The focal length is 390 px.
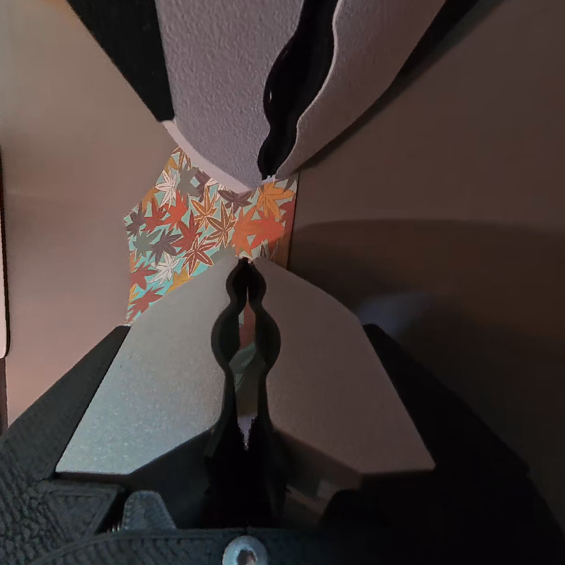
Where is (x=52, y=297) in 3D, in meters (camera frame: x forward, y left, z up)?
(0.292, 0.182, -0.012)

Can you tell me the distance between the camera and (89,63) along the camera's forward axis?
232 millimetres

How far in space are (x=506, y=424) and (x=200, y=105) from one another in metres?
0.102

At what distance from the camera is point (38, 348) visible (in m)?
0.321

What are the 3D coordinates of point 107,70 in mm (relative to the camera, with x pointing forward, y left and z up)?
(217, 101, 120)

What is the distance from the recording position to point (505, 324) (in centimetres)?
9.7

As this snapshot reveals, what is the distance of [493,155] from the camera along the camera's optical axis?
0.097m

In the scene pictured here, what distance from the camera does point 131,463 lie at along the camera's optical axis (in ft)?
0.204

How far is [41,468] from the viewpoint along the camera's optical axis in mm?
60

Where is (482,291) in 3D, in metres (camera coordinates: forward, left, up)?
(0.100, -0.048, -0.003)

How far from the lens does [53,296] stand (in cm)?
28.9

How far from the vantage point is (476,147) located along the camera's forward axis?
0.099 metres

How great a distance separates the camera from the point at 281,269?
0.387 feet
